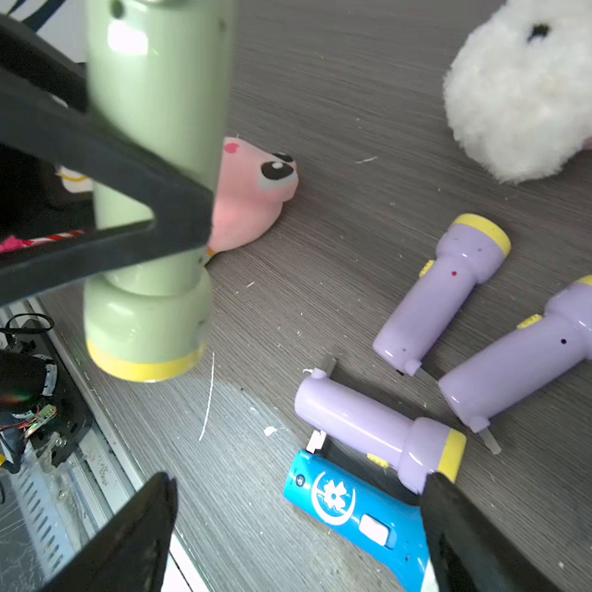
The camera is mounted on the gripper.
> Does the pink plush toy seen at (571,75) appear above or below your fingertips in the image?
In the image, the pink plush toy seen at (571,75) is above the fingertips.
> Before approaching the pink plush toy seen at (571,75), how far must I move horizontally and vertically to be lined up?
15.9 cm right and 11.1 cm up in the gripper frame.
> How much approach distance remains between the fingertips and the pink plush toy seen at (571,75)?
17.4 cm or so.
